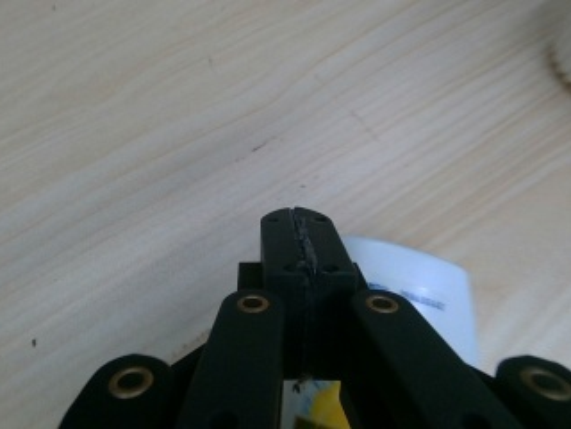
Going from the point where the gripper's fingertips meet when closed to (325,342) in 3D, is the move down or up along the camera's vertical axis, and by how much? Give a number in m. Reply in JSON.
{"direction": "down", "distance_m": 0.018}

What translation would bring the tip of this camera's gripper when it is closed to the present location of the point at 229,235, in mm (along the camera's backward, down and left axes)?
(-41, 1, 24)

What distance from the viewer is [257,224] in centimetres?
15.7

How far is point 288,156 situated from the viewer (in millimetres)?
169

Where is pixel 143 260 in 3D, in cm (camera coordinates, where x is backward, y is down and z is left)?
(-14.8, 1.8, 5.6)

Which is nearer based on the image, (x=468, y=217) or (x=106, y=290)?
(x=106, y=290)

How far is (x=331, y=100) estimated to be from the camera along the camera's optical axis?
18.1cm

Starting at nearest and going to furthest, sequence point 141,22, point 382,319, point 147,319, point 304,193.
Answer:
1. point 382,319
2. point 147,319
3. point 304,193
4. point 141,22

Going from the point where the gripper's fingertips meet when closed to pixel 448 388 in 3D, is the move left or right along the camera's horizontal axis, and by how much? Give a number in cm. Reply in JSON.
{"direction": "right", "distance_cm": 2.0}

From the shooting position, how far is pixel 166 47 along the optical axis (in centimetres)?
18.6

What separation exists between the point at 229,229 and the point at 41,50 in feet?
0.433

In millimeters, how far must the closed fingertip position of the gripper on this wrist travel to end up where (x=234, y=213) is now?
50

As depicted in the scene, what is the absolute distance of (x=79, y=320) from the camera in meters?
0.138

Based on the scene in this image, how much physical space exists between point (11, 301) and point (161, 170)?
7.6 cm

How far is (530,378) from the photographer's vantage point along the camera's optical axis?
2.31 inches

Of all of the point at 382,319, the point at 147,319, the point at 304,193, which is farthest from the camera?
the point at 304,193

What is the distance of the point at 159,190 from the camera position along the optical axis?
159mm

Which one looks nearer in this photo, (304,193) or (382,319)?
(382,319)

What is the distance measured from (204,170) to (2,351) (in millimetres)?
101

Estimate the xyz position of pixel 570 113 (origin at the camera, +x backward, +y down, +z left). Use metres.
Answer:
(-0.189, -0.047, -0.132)

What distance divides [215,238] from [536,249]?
130 mm

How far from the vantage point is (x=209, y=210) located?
0.158 m

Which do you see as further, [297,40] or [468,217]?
[297,40]

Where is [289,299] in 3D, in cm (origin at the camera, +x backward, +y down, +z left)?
(-7.8, 1.7, -0.1)

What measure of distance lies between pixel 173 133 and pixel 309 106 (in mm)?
63

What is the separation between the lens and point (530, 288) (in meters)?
0.157
